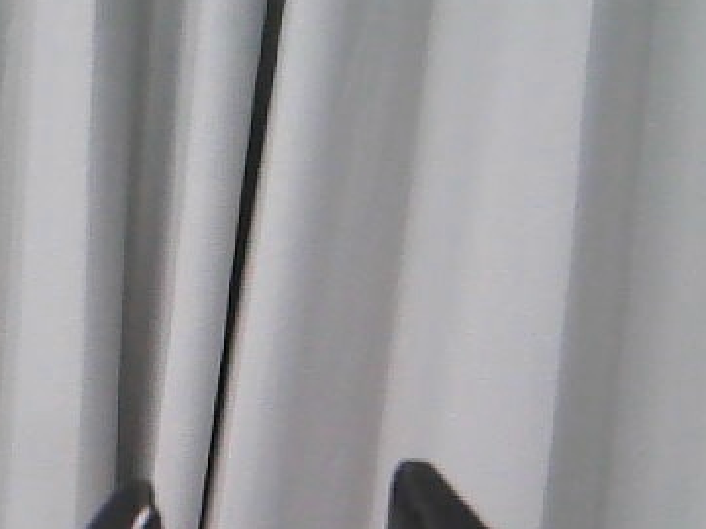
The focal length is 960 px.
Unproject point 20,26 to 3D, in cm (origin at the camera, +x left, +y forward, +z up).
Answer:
(22.7, 64.7, 16.3)

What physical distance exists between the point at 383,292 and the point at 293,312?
0.073 meters

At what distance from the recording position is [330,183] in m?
0.655

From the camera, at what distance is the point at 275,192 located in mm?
641

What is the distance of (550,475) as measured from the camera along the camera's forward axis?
2.211 feet

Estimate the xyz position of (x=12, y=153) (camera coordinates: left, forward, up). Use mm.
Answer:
(236, 655, 77)

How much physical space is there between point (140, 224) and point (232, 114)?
0.101m

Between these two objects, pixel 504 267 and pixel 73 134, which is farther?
pixel 504 267

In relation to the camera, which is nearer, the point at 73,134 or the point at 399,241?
the point at 73,134

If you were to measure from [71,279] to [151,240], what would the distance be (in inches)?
2.47

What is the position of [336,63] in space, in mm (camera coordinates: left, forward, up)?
(11, 642, 133)

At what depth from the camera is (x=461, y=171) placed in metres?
0.671

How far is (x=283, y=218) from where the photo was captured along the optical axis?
643 mm

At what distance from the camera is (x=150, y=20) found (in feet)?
2.112

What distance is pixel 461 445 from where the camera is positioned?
0.686 metres

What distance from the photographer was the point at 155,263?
66.0 centimetres

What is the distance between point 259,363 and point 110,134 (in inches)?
7.21

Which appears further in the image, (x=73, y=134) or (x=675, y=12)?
(x=675, y=12)

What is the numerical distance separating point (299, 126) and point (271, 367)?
163mm

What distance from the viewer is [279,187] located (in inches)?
25.19

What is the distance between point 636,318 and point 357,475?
0.747 ft
